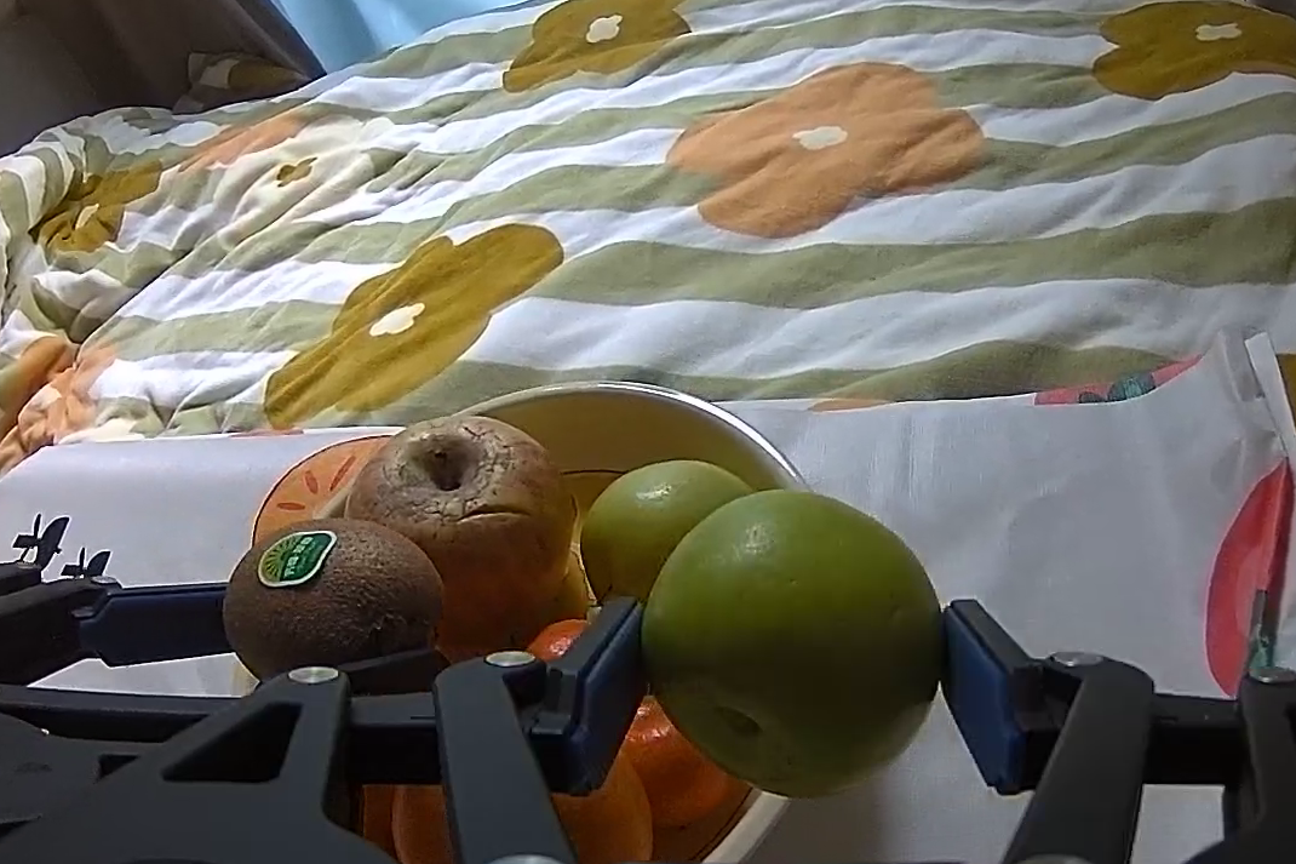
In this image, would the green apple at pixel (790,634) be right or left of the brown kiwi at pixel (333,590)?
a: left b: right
b
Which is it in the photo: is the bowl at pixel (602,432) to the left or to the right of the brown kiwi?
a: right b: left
a
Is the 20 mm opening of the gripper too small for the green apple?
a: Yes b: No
a
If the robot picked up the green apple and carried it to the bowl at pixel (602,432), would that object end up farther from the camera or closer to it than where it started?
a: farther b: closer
a
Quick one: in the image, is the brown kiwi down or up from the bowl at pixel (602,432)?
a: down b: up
a
